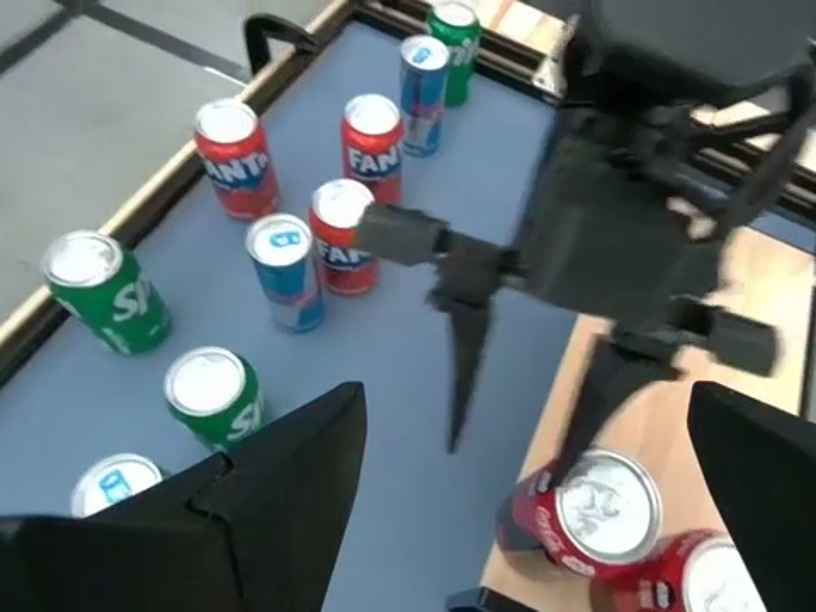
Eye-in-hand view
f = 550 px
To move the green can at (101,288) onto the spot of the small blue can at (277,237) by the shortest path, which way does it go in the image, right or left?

right

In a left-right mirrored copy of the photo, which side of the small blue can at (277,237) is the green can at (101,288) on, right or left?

right

